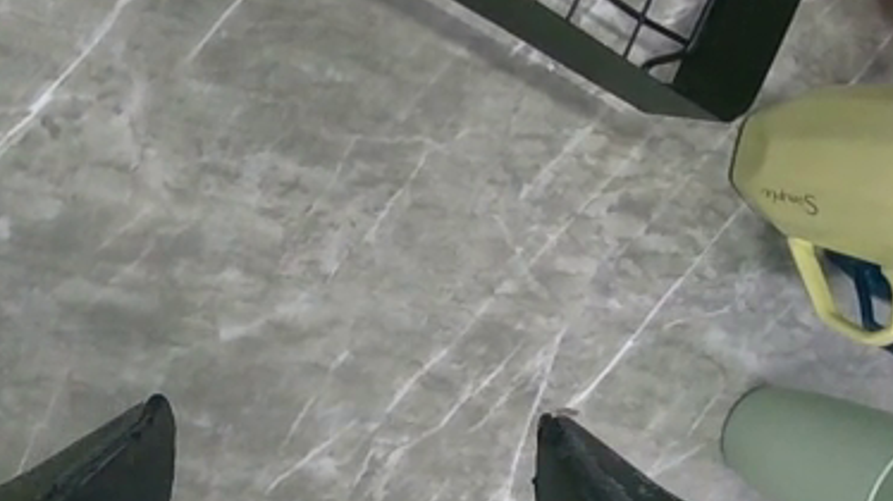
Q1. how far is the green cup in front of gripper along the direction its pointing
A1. 13.9 cm.

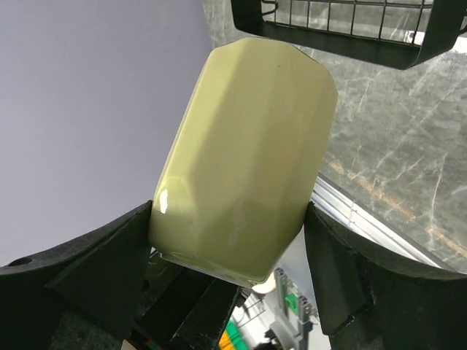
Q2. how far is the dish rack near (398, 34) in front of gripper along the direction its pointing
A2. 21.5 cm.

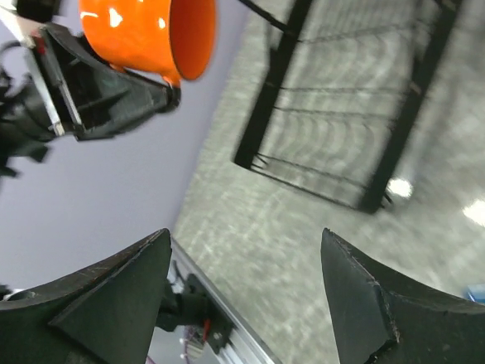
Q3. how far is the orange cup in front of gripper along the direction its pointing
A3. 16.9 cm.

